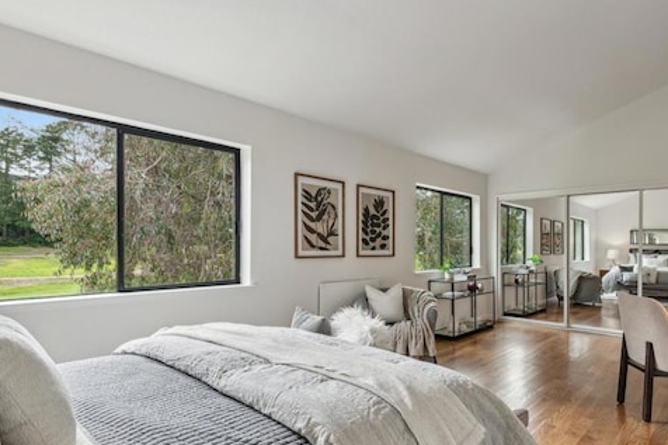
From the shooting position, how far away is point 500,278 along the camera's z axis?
6481 millimetres

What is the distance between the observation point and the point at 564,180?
18.8ft

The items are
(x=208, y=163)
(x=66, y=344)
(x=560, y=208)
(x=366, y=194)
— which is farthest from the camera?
(x=560, y=208)

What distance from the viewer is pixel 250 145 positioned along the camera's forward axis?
3844mm

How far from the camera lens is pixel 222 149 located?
12.5 ft

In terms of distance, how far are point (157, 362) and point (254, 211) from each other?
200cm

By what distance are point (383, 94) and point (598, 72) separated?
7.23ft

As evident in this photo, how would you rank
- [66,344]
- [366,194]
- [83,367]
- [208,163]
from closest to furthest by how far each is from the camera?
[83,367], [66,344], [208,163], [366,194]

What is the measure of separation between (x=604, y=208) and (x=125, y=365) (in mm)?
5712

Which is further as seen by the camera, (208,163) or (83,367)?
(208,163)

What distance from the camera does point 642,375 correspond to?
3535 millimetres

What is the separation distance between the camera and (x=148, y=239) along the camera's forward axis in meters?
3.38

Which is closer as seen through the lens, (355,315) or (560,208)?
(355,315)

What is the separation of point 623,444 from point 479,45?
299 cm

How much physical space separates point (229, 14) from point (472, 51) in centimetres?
193

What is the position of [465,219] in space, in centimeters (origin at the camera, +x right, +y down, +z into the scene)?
(196, -4, 646)

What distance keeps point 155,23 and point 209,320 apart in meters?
2.06

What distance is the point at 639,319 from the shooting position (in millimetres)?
2717

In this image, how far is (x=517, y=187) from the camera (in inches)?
247

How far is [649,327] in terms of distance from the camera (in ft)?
8.70

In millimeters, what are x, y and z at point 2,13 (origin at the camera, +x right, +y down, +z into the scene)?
(-1751, -1106, 2637)

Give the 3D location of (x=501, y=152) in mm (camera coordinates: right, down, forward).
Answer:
(2321, -964, 5980)

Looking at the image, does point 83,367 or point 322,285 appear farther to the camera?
point 322,285
